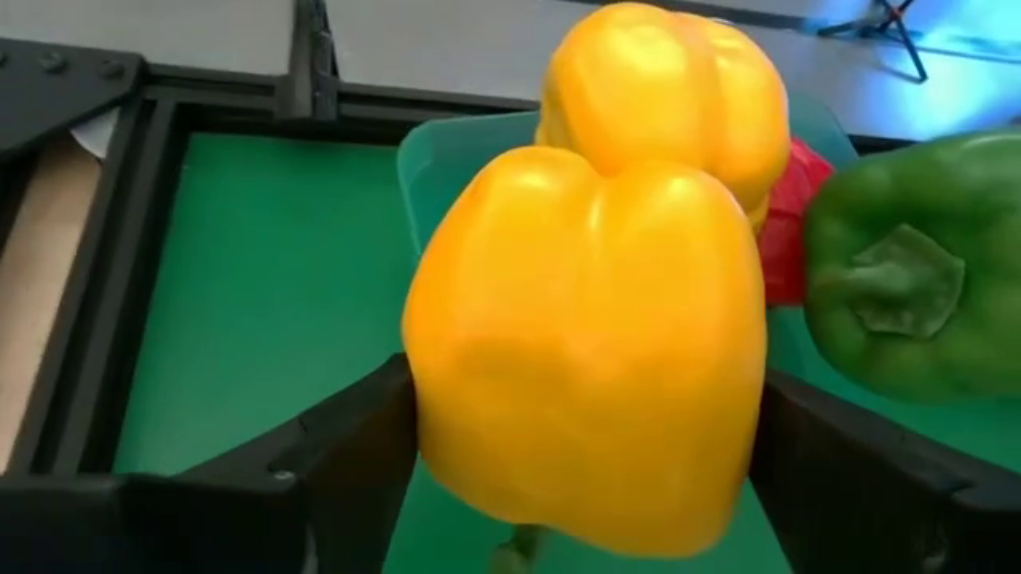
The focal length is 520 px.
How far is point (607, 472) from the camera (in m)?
0.09
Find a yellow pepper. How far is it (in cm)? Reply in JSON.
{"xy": [583, 327], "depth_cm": 8.1}
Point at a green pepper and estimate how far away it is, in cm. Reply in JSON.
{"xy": [913, 217], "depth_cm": 13.3}
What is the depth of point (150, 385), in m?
0.19
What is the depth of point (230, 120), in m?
0.23
